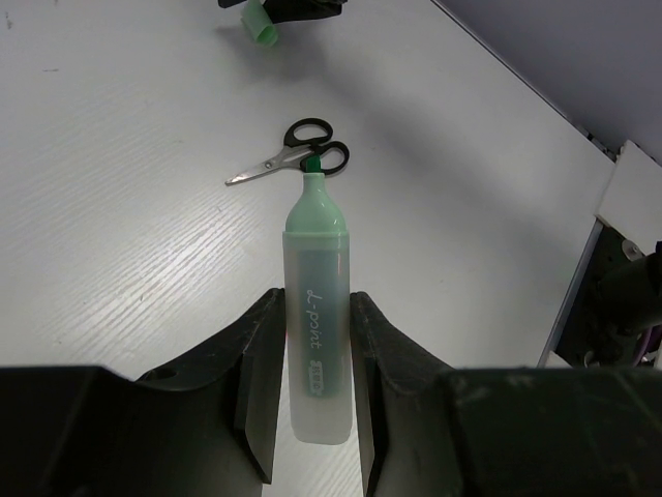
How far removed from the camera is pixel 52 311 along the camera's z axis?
0.794 feet

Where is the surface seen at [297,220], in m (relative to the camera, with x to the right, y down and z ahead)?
(-0.013, -0.012, 0.141)

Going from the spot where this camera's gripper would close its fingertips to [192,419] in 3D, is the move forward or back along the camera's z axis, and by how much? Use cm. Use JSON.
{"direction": "back", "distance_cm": 9.7}

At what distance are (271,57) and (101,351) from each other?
1.005 feet

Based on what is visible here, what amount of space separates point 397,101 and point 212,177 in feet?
0.74

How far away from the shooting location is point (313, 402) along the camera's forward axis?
0.14 m

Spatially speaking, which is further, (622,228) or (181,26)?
(622,228)

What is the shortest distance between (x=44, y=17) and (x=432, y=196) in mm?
365

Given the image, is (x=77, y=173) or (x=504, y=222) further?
(x=504, y=222)

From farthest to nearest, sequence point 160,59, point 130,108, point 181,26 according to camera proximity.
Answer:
point 181,26, point 160,59, point 130,108

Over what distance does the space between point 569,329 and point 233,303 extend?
12.18 inches

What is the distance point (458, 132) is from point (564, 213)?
0.15m

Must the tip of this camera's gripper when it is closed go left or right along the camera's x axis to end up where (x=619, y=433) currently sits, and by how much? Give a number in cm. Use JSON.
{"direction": "right", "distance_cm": 2.7}

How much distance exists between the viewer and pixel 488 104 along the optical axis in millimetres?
495

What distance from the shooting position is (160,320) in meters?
0.26

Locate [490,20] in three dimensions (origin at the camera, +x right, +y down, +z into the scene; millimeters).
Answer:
(229, -341, 585)

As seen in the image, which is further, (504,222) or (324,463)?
(504,222)

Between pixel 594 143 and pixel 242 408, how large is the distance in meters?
0.67

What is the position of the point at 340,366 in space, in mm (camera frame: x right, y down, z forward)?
(2, 40, 144)

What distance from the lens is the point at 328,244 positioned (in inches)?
5.36

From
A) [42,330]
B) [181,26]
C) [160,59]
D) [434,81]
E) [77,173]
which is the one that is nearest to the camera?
[42,330]

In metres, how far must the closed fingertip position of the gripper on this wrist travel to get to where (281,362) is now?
0.03

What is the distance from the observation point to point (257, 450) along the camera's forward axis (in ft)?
0.29

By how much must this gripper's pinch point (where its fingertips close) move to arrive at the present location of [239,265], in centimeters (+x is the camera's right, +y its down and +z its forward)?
(-6.3, -0.8, 14.6)

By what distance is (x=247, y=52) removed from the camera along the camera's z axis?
0.39 m

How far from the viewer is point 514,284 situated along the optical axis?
1.262 ft

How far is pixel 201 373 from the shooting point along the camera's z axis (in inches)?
2.96
